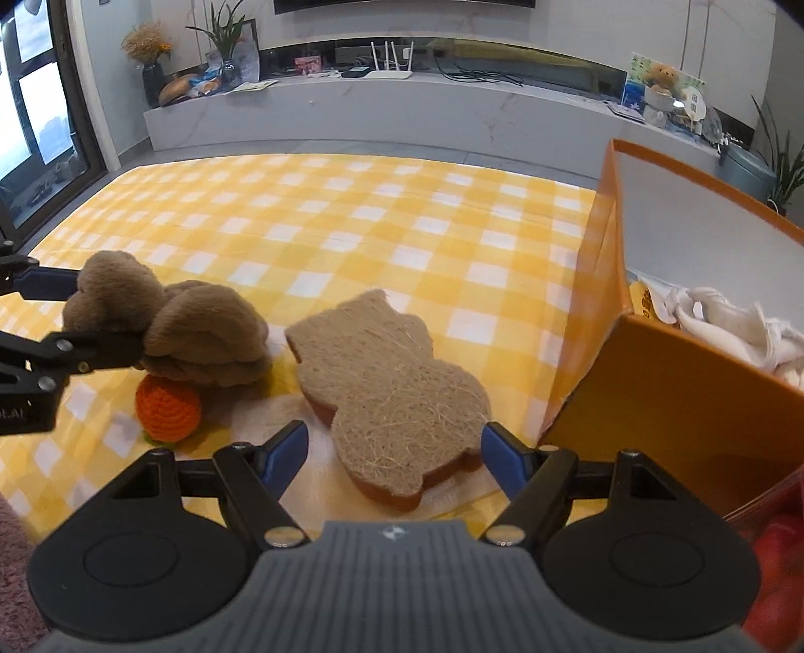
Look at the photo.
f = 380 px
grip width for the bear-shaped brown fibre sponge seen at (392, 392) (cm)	6
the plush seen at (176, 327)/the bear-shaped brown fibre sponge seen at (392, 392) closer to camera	plush
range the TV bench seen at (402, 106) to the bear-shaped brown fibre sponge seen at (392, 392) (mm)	1579
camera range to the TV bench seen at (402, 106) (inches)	55
